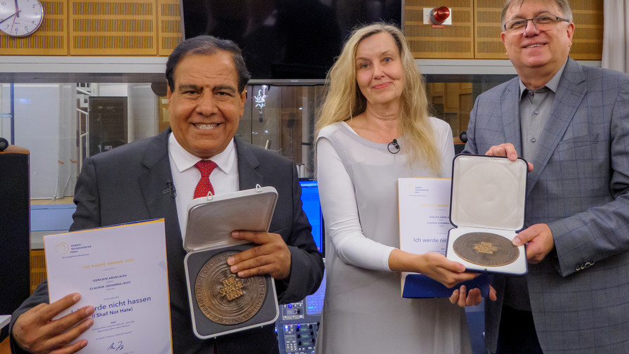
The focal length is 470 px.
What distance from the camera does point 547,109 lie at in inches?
69.6

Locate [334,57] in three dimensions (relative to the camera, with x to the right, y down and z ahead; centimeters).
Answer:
(15, -89, 350)

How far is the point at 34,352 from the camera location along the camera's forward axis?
1.15 metres

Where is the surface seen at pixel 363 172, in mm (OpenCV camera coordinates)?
(178, -16, 1681)

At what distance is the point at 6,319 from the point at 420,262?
1910 millimetres

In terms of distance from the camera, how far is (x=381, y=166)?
169cm

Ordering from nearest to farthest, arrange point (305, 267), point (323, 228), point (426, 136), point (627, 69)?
1. point (305, 267)
2. point (426, 136)
3. point (323, 228)
4. point (627, 69)

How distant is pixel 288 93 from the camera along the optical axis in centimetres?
421

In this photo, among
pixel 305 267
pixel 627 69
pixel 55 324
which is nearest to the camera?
pixel 55 324

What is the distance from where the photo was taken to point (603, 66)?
3.79 meters

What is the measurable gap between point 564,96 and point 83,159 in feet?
11.9

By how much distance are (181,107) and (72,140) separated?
3.00 meters

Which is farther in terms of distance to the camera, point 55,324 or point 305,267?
point 305,267

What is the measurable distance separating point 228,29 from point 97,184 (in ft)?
7.93

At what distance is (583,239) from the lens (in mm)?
1530

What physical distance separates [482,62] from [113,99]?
10.1ft

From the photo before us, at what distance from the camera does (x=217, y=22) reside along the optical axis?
348cm

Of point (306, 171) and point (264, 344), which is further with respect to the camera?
point (306, 171)

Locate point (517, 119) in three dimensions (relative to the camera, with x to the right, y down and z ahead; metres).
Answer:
(0.77, -0.22, 1.78)

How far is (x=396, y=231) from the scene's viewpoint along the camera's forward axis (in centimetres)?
167

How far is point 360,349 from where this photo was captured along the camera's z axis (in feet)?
5.49

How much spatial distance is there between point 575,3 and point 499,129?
284cm

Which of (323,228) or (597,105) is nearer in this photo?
(597,105)
